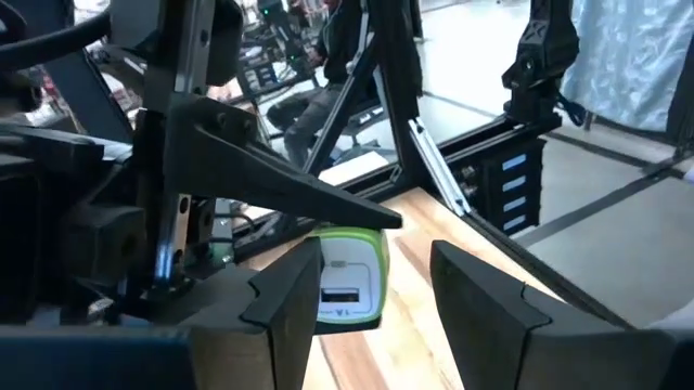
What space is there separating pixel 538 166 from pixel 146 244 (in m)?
0.63

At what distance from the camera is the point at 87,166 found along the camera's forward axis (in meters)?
0.10

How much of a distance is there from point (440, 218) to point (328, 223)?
37.4cm

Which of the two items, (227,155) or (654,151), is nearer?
(227,155)

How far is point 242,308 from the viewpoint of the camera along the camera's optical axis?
0.212ft

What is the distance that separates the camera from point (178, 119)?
0.10 metres

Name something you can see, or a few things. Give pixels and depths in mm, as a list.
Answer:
- block (349, 275): 107 mm

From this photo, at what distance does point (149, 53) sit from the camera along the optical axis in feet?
0.36

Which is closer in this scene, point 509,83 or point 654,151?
point 509,83

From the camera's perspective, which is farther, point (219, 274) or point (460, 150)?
point (460, 150)

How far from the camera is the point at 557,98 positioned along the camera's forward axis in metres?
0.55

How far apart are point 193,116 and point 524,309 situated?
0.10 m

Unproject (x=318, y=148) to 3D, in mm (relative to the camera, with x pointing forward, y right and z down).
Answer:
(499, -44, -69)

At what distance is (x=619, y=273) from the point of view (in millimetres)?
1102

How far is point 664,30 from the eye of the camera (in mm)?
1240

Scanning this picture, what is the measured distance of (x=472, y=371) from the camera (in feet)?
0.26

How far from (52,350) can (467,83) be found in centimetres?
260.7

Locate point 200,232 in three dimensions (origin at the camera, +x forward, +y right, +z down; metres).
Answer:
(0.137, -0.058, 0.014)
